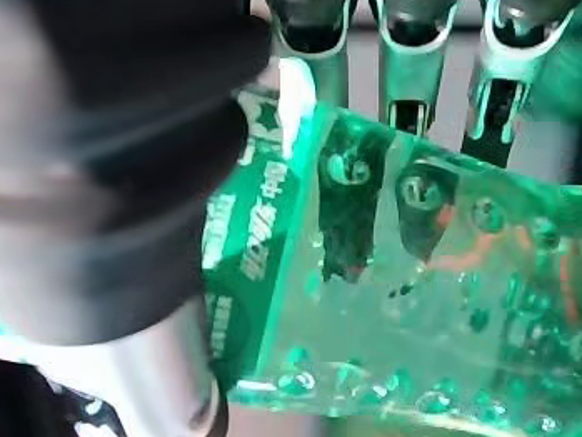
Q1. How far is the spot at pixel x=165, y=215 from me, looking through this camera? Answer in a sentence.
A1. The spot at pixel x=165, y=215 appears at a camera distance of 6.3 cm.

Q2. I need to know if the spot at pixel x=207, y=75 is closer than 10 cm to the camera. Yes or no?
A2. yes

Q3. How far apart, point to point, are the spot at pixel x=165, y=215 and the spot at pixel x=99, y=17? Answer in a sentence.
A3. A straight line from the spot at pixel x=165, y=215 to the spot at pixel x=99, y=17 would be 2.2 cm long.

